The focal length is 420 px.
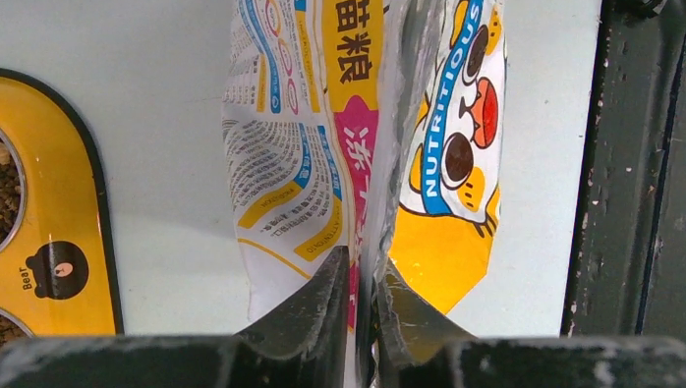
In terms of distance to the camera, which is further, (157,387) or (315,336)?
(315,336)

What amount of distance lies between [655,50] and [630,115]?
0.180ft

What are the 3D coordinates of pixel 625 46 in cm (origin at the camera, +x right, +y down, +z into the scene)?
(23.4, -12.2, 34.0)

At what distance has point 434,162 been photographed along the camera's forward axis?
18.3cm

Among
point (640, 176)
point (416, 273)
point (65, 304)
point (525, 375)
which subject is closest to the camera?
point (525, 375)

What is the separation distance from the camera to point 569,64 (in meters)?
0.348

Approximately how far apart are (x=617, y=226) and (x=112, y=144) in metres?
0.459

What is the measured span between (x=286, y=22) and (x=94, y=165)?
292 millimetres

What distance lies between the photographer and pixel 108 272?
1.334 feet

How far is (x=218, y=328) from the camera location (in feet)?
1.323

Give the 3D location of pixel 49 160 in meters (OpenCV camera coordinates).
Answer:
(-0.252, -0.029, 0.374)

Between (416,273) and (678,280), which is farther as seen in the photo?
(678,280)

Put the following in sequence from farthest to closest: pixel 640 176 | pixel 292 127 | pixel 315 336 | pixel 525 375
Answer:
1. pixel 640 176
2. pixel 292 127
3. pixel 315 336
4. pixel 525 375

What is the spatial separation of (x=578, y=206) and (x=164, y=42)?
393 millimetres

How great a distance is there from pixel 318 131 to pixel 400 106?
0.076 metres

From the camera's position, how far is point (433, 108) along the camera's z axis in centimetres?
17.4

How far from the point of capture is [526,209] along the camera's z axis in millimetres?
361

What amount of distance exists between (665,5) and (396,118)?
0.357 metres

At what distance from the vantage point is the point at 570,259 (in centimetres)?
36.0

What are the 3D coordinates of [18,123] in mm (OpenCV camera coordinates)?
(-275, -60, 370)

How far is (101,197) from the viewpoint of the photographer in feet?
1.316

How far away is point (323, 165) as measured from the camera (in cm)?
18.7
